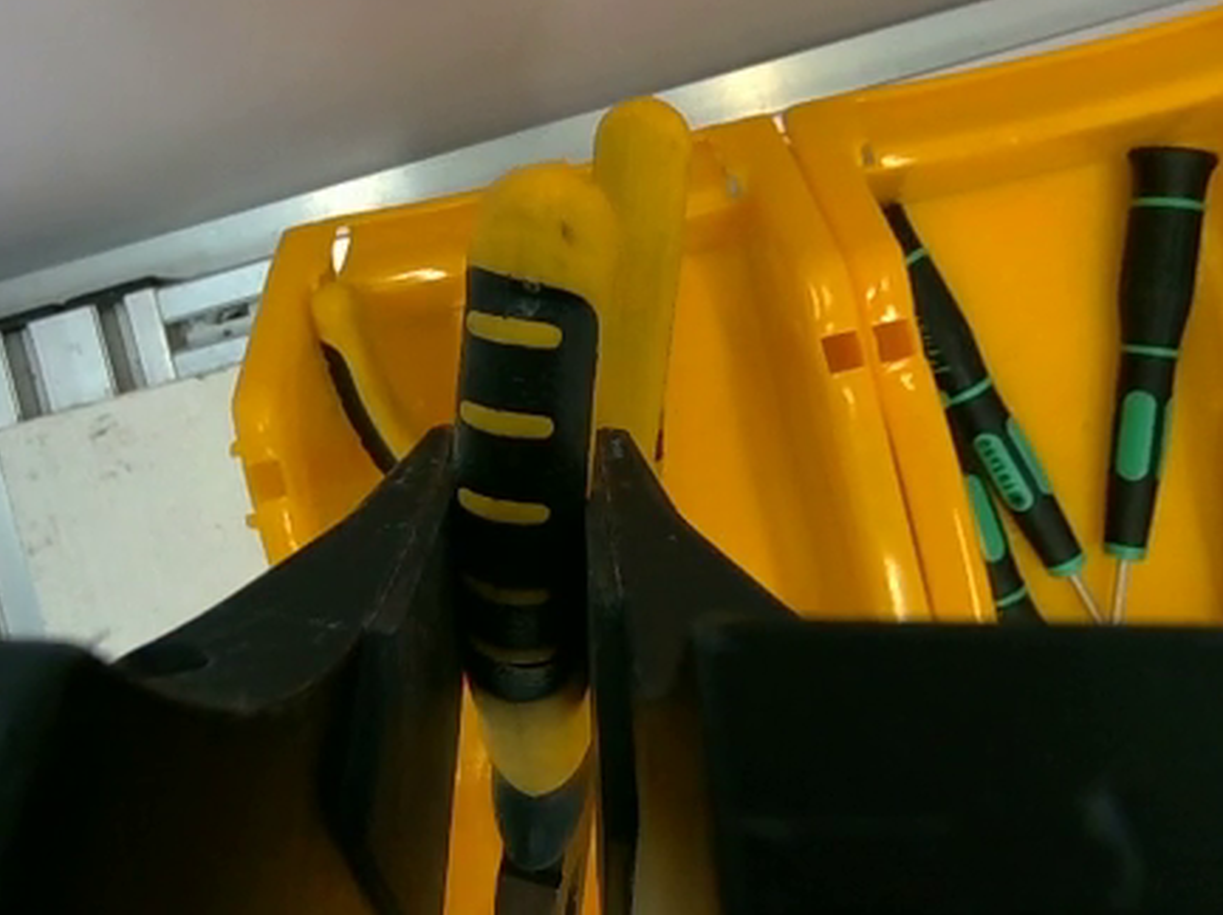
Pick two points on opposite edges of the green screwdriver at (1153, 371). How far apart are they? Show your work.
Physical size ≈ 9.6 cm
Edge pixels: (1137, 559), (1174, 149)
Apparent size = √((1174 − 1137)² + (559 − 149)²) = 412 px
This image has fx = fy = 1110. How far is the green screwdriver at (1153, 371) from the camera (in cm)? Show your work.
Distance from the camera = focal length × physical size / apparent size = 1110 × 9.6 / 412 = 25.9 cm
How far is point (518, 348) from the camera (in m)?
0.117
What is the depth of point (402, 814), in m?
0.085
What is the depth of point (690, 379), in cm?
27.4
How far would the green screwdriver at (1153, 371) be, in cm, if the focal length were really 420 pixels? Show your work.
Distance from the camera = focal length × physical size / apparent size = 420 × 9.6 / 412 = 9.8 cm
